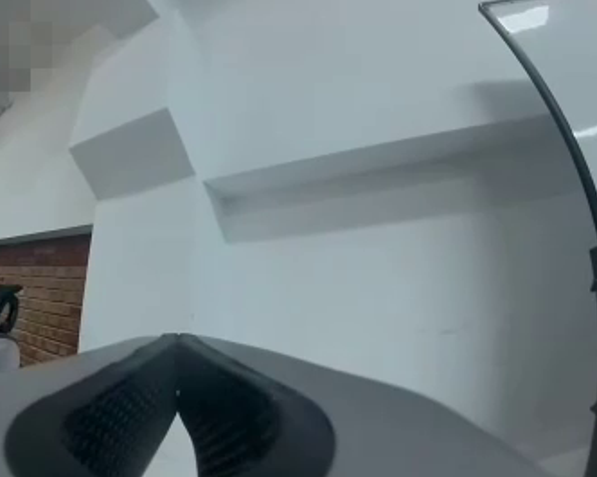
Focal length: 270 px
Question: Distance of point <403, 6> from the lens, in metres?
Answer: about 0.763 m

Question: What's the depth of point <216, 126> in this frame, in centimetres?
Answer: about 74.9 cm

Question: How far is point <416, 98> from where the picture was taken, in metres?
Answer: about 0.676 m

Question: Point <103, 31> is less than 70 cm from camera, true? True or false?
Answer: false

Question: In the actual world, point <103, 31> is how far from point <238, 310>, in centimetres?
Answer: about 200.0 cm

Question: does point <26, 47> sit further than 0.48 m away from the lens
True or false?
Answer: true

